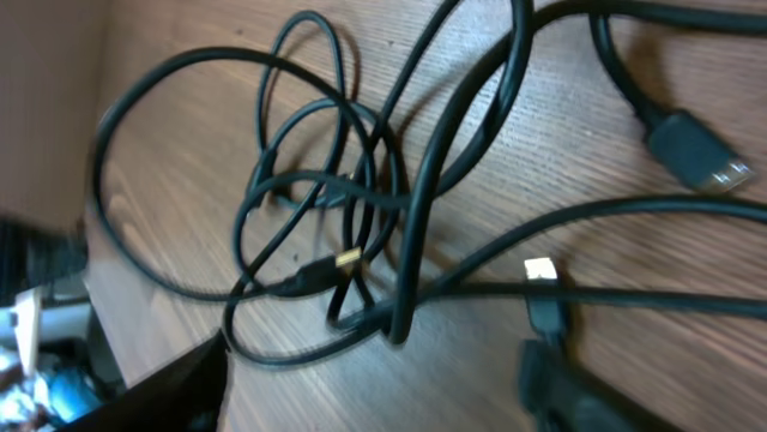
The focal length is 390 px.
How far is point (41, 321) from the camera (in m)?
1.730
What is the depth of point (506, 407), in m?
0.162
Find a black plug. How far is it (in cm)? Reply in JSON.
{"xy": [696, 155], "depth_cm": 11.7}
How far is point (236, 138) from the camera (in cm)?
30.7
